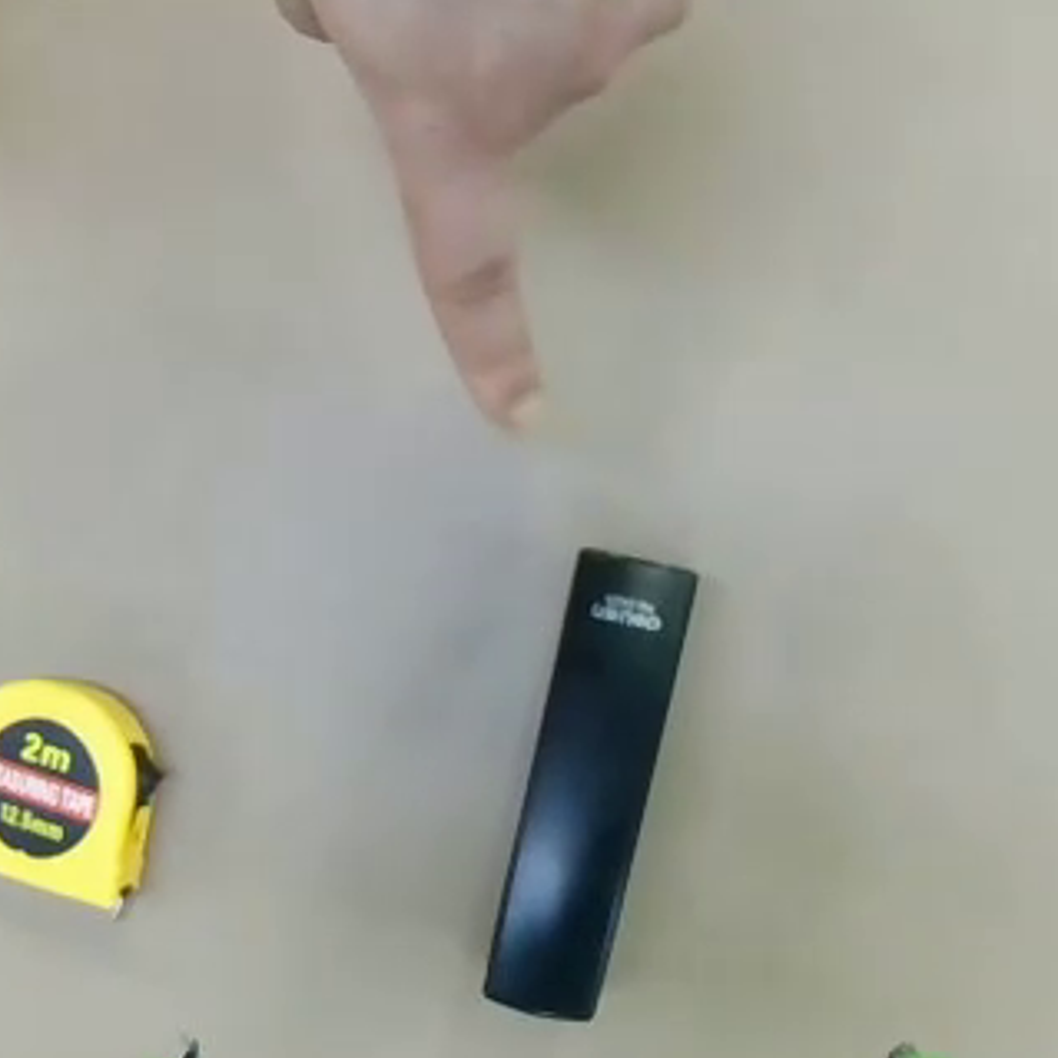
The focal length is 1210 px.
Input: Suppose someone at the camera is told the tape measure is rightward of the stapler. Were they told the truth?
Output: no
Input: Camera's view: is leftward or rightward the way to push the stapler so it ends up touching the tape measure?
Output: leftward
